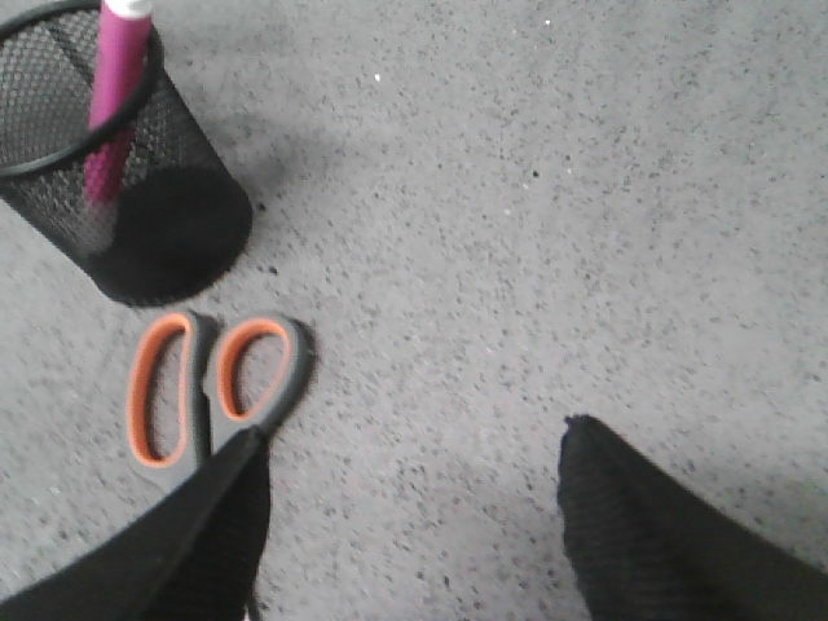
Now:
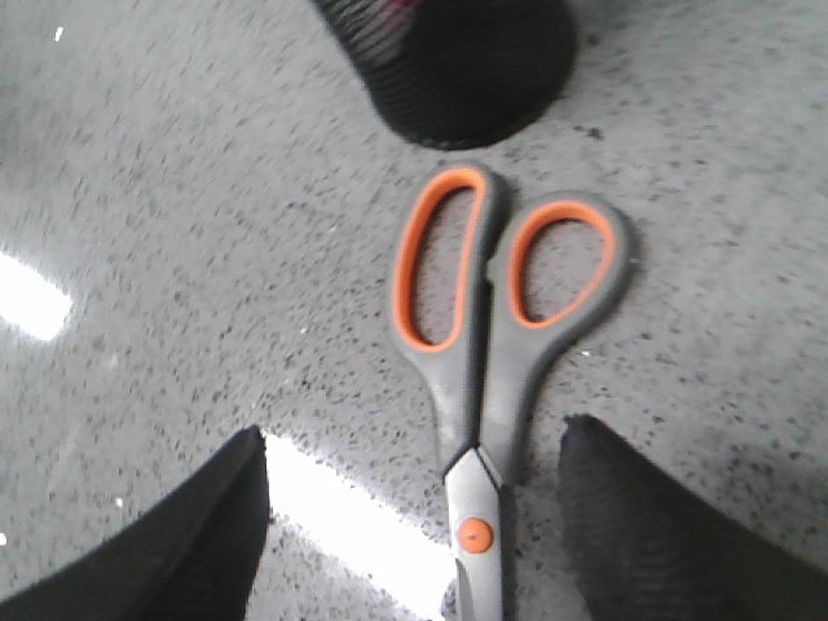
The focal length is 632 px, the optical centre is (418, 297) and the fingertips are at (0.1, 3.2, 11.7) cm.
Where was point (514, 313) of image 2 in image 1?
[227, 414]
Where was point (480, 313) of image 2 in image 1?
[202, 423]
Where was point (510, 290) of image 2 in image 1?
[221, 397]
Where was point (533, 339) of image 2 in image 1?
[243, 429]
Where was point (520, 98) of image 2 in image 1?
[213, 256]
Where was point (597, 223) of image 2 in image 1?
[280, 332]
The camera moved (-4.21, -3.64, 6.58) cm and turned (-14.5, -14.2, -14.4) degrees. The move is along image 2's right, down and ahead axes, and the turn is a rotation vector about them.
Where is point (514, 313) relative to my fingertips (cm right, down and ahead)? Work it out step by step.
Match in image 1: (227, 414)
Lens distortion: small
With the camera's turn undone = (227, 414) rotated by (14.5, 14.2, 14.4) degrees = (387, 223)
Parallax in x = 387 - 514 = -127 px
Pixels from centre = 387 - 418 = -31 px
Depth = (focal length · move right - pixels from centre · move ahead) / parallax = (632 · (-4.21) - (-31) · 6.58) / (-127) = (-2660.72 - (-203.98)) / (-127) = -2456.74 / (-127) = 19.3 cm
Right of the camera = (x - centre x) · depth / focal length = (514 - 418) · 19.3 / 632 = 2.9 cm
Down from the camera = (y - centre y) · depth / focal length = (313 - 297) · 19.3 / 632 = 0.5 cm
Offset = (right, down, depth) - fingertips = (2.9, 0.5, 19.3) - (0.1, 3.2, 11.7) = (2.8, -2.7, 7.6) cm
If I closed now, would that point be between the fingertips? no
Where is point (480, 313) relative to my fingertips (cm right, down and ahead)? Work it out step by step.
Match in image 1: (202, 423)
Lens distortion: small
With the camera's turn undone = (202, 423) rotated by (14.5, 14.2, 14.4) degrees = (364, 225)
Parallax in x = 364 - 480 = -116 px
Pixels from centre = 364 - 418 = -54 px
Depth = (focal length · move right - pixels from centre · move ahead) / parallax = (632 · (-4.21) - (-54) · 6.58) / (-116) = (-2660.72 - (-355.32)) / (-116) = -2305.4 / (-116) = 19.9 cm
Right of the camera = (x - centre x) · depth / focal length = (480 - 418) · 19.9 / 632 = 2.0 cm
Down from the camera = (y - centre y) · depth / focal length = (313 - 297) · 19.9 / 632 = 0.5 cm
Offset = (right, down, depth) - fingertips = (2.0, 0.5, 19.9) - (0.1, 3.2, 11.7) = (1.9, -2.7, 8.2) cm
If I closed now, would that point be between the fingertips? no
